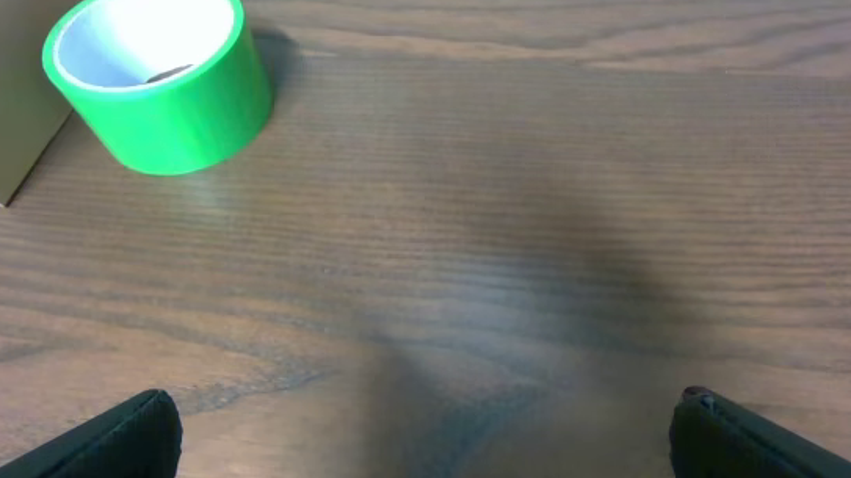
Prompt: For a student exercise: find the displacement, in the gripper frame, from the fingertips to the green tape roll at pixel x=151, y=65. [mm] Answer in a sentence.
Response: Head 145 mm left, 46 mm up and 211 mm forward.

